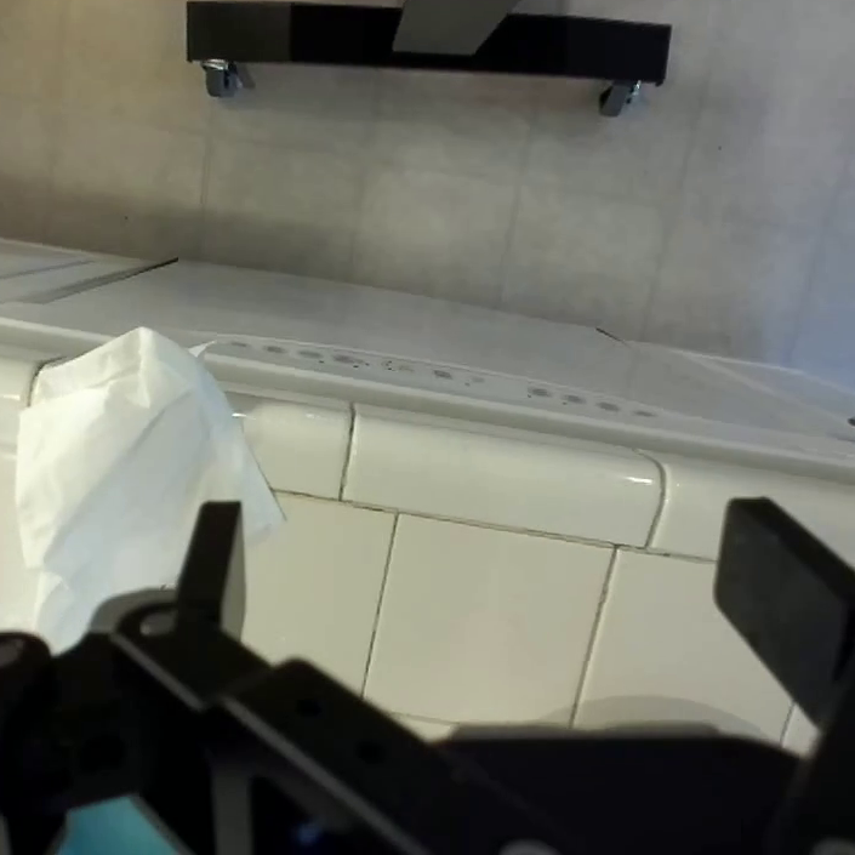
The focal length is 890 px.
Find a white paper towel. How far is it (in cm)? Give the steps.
Pixel: (131, 466)
Edge pixels: (18, 529), (232, 409)
Span in the image = √((232 - 18)² + (529 - 409)²) = 245 px
Physical span ≈ 10.9 cm
Depth = focal length × physical span / span in the image = 890 × 10.9 / 245 = 39.6 cm
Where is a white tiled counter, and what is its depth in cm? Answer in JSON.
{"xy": [484, 611], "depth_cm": 45.2}
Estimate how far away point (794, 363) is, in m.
1.335
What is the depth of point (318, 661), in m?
0.463
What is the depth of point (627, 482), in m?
0.435
